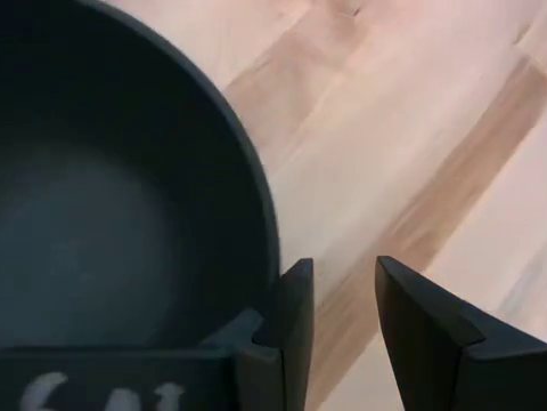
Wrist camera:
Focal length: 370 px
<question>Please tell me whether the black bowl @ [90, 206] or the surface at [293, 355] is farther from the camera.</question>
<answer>The black bowl @ [90, 206].</answer>
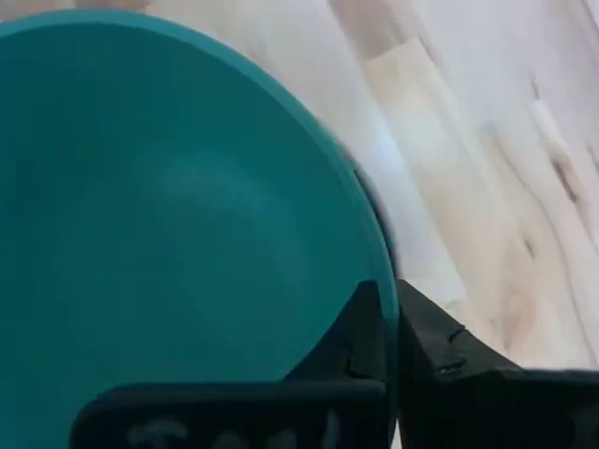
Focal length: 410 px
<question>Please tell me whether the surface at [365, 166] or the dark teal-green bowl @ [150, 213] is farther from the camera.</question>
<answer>The surface at [365, 166].</answer>
